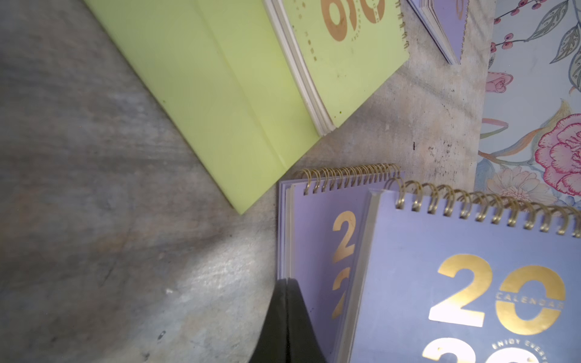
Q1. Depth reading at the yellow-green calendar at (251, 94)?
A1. About 11.1 centimeters from the camera.

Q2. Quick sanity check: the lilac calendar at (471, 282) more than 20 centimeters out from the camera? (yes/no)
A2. no

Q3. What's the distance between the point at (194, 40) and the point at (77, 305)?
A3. The distance is about 11.2 centimeters.

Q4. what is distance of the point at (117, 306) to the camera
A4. About 8.7 centimeters from the camera.

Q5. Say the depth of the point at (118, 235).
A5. It's 8.5 centimeters away.

